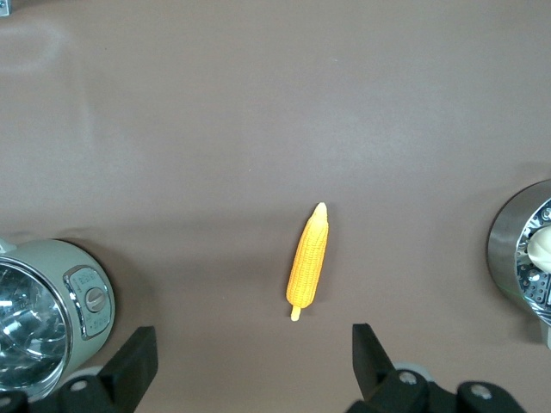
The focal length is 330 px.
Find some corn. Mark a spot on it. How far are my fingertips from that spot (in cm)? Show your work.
Where the fingertips would meet: pixel (255, 329), depth ≈ 16.4 cm
Corn: pixel (311, 251), depth ≈ 55.5 cm
Forward = object depth − fingertip depth = 55.5 − 16.4 = 39.1 cm
Right of the fingertips ≈ 6.7 cm
Down from the fingertips ≈ 1.3 cm
Straight-line distance = √(forward² + right² + down²) = √(39.1² + 6.7² + 1.3²) = 39.7 cm
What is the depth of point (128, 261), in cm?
63.1
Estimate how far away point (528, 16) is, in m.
0.519
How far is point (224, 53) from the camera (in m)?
0.572
